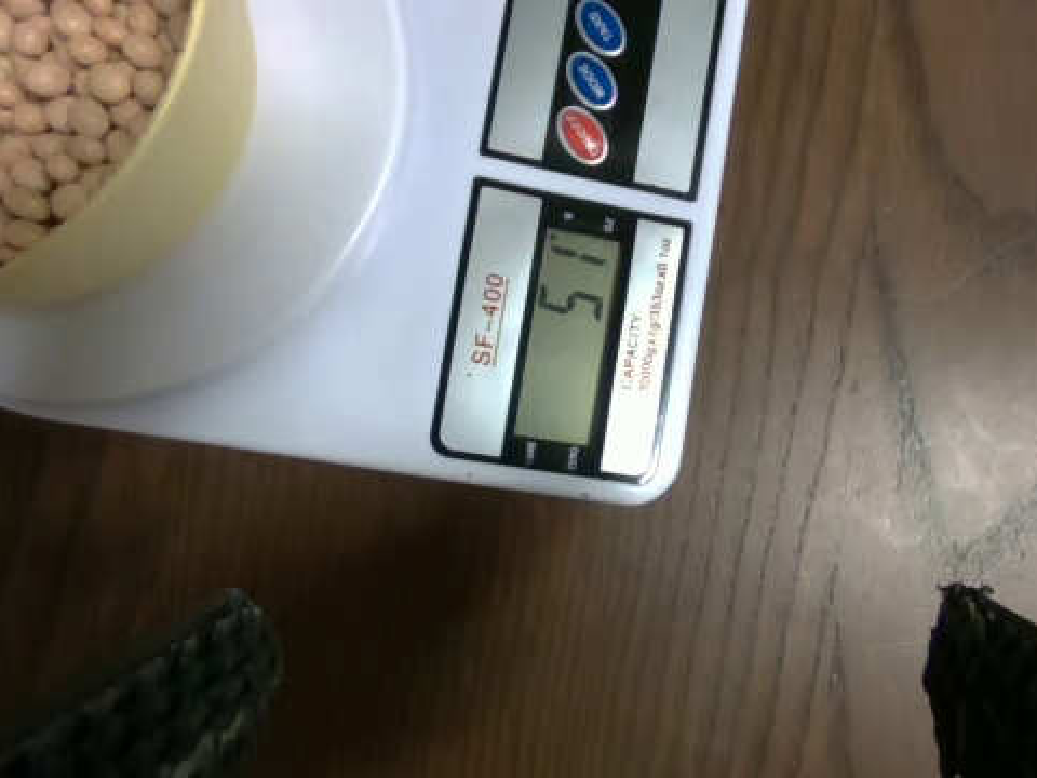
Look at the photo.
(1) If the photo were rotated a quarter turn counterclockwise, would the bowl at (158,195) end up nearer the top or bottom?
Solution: Bottom
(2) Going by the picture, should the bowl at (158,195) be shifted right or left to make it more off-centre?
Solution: Left
